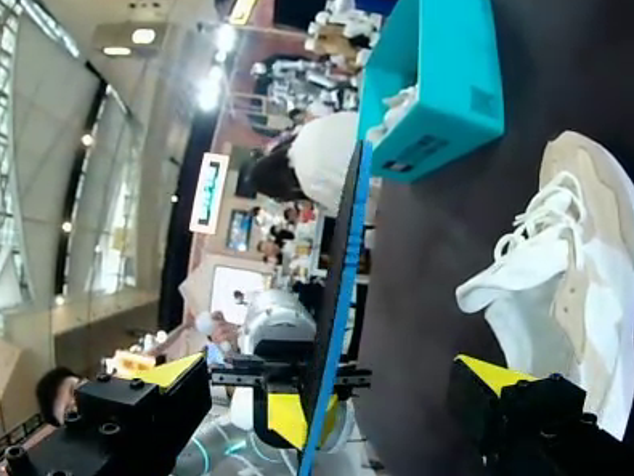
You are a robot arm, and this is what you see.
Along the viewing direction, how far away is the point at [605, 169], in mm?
196 millimeters.
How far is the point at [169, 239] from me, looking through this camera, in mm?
7106 millimeters.
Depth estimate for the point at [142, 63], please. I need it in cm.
559.3 centimeters.
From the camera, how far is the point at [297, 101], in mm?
4847 millimeters.
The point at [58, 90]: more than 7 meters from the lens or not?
No.
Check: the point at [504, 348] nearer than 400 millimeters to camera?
Yes.
